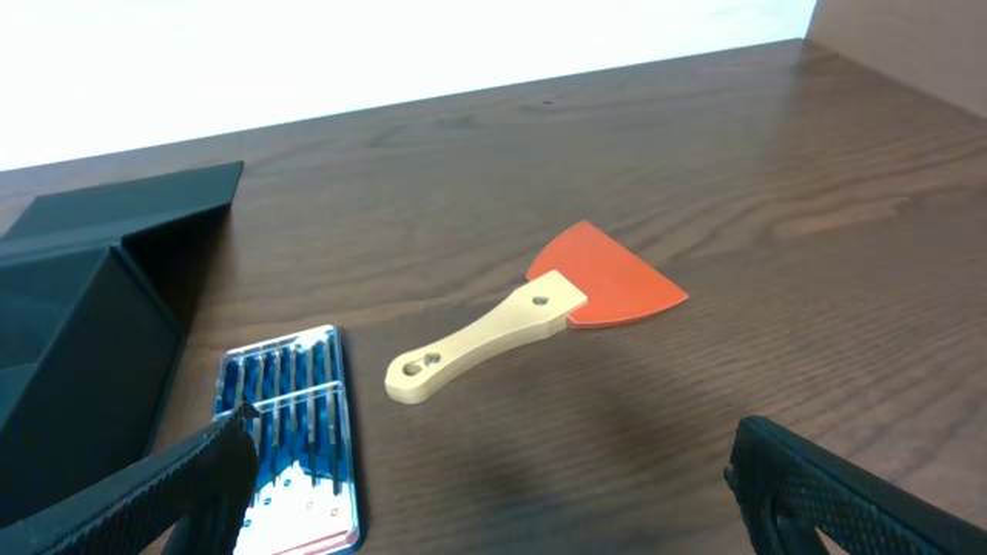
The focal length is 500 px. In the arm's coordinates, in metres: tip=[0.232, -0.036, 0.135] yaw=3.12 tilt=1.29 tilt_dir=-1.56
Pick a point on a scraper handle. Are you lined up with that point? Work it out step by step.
Scraper handle: at (526, 318)
Spot straight below the gripper: below the picture
Error right in the picture: about 0.007 m
Error up in the picture: about 0.162 m
Picture right, in the arm's axes = (cos(yaw), sin(yaw)) = (cos(3.12), sin(3.12)) = (-1.000, 0.022)
Picture up, in the arm's axes = (-sin(yaw), cos(yaw)) = (-0.022, -1.000)
Move = error right * picture right + error up * picture up = 0.007 * (-1.000, 0.022) + 0.162 * (-0.022, -1.000) = (-0.011, -0.162) m
Goal = tip + move = (0.232, -0.036) + (-0.011, -0.162) = (0.221, -0.198) m
Distance to move = sqrt((-0.011)^2 + (-0.162)^2) = 0.162 m
Lined up (within 0.02 m)? 0.162 >= 0.02, so no
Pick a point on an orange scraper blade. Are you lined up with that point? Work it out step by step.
Orange scraper blade: at (628, 292)
Spot straight below the gripper: below the picture
Error right in the picture: about 0.072 m
Error up in the picture: about 0.182 m
Picture right, in the arm's axes = (cos(yaw), sin(yaw)) = (cos(3.12), sin(3.12)) = (-1.000, 0.022)
Picture up, in the arm's axes = (-sin(yaw), cos(yaw)) = (-0.022, -1.000)
Move = error right * picture right + error up * picture up = 0.072 * (-1.000, 0.022) + 0.182 * (-0.022, -1.000) = (-0.076, -0.180) m
Goal = tip + move = (0.232, -0.036) + (-0.076, -0.180) = (0.156, -0.216) m
Distance to move = sqrt((-0.076)^2 + (-0.180)^2) = 0.195 m
Lined up (within 0.02 m)? 0.195 >= 0.02, so no
